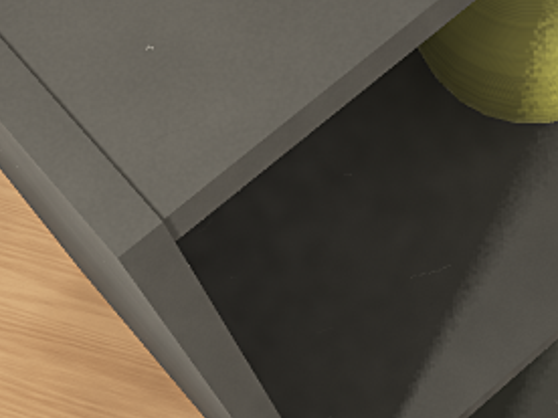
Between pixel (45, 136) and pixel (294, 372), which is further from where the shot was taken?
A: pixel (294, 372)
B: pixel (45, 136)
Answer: A
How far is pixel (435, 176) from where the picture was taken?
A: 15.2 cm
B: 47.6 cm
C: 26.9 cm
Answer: B
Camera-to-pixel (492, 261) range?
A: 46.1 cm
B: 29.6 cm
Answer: A
